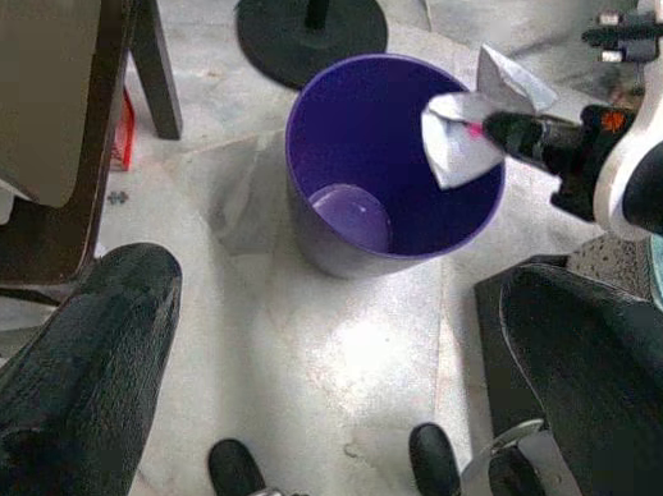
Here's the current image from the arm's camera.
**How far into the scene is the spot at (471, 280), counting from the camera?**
901 millimetres

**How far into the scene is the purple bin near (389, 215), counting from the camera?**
884 millimetres

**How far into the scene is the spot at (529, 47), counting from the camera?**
1072 millimetres

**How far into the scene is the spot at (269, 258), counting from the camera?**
845 millimetres

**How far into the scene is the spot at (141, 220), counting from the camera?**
824 millimetres

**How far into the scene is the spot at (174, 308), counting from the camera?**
97 millimetres

